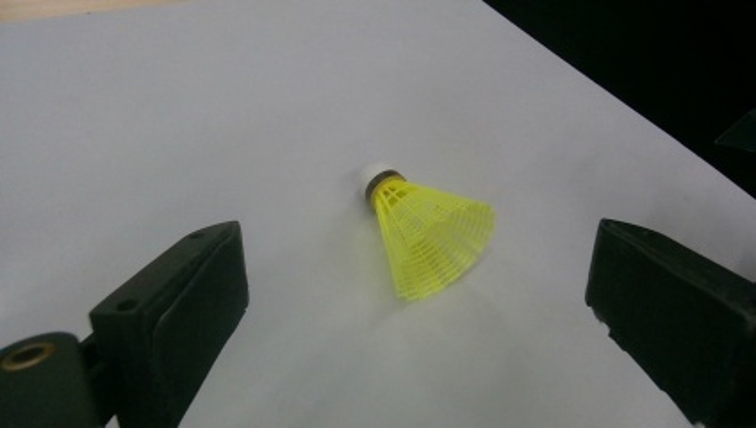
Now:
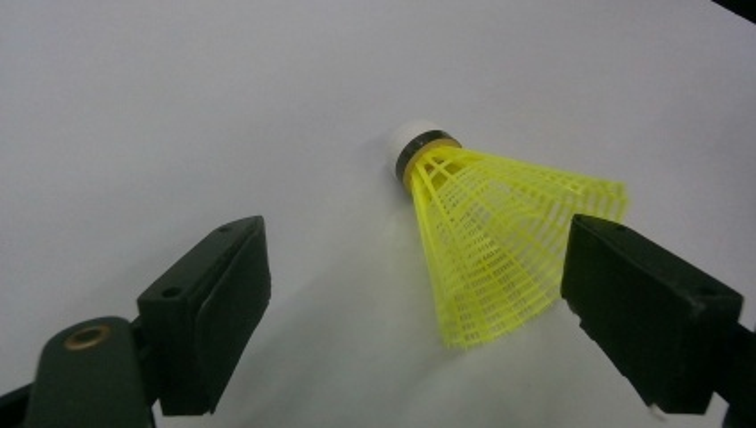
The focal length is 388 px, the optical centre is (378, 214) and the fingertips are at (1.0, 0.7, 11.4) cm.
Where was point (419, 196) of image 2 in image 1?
[381, 211]
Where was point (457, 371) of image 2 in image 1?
[403, 316]
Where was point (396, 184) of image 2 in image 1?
[365, 203]
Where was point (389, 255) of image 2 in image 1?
[361, 248]
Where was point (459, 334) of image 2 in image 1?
[405, 292]
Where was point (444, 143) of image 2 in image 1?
[395, 178]
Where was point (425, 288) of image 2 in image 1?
[385, 267]
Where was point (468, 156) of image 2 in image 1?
[409, 186]
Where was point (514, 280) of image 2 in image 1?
[438, 262]
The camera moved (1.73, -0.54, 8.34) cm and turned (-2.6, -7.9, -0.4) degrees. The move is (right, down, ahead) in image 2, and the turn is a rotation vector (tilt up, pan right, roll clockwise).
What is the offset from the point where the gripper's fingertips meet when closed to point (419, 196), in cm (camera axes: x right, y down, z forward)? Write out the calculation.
Same point in image 1: (381, 211)
Lens distortion: small
With the camera's turn undone = (381, 211) rotated by (2.6, 7.9, 0.4) degrees = (435, 193)
Shift in x = 435 − 419 = 16 px
Pixels from centre = 435 − 378 = 57 px
Depth = (focal length × move right − pixels from centre × move ahead) ÷ shift = (388 × 1.73 − 57 × 8.34) ÷ 16 = (671.24 − 475.38) ÷ 16 = 195.86 ÷ 16 = 12.2 cm
Right of the camera = (x − centre x) × depth ÷ focal length = (419 − 378) × 12.2 ÷ 388 = 1.3 cm
Down from the camera = (y − centre y) × depth ÷ focal length = (196 − 214) × 12.2 ÷ 388 = -0.6 cm
Offset = (right, down, depth) − fingertips = (1.3, -0.6, 12.2) − (1.0, 0.7, 11.4) = (0.3, -1.3, 0.8) cm
Between the fingers? maybe
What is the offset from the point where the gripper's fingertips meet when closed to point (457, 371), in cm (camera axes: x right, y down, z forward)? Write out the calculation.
Same point in image 1: (403, 316)
Lens distortion: small
With the camera's turn undone = (403, 316) rotated by (2.6, 7.9, 0.4) degrees = (456, 299)
Shift in y = 299 − 371 = -72 px
Pixels from centre = 299 − 214 = 85 px
Depth = (focal length × move down − pixels from centre × move ahead) ÷ shift = (388 × (-0.54) − 85 × 8.34) ÷ (-72) = (-209.52 − 708.9) ÷ (-72) = -918.42 ÷ (-72) = 12.8 cm
Right of the camera = (x − centre x) × depth ÷ focal length = (457 − 378) × 12.8 ÷ 388 = 2.6 cm
Down from the camera = (y − centre y) × depth ÷ focal length = (371 − 214) × 12.8 ÷ 388 = 5.2 cm
Offset = (right, down, depth) − fingertips = (2.6, 5.2, 12.8) − (1.0, 0.7, 11.4) = (1.6, 4.5, 1.4) cm
Between the fingers? no
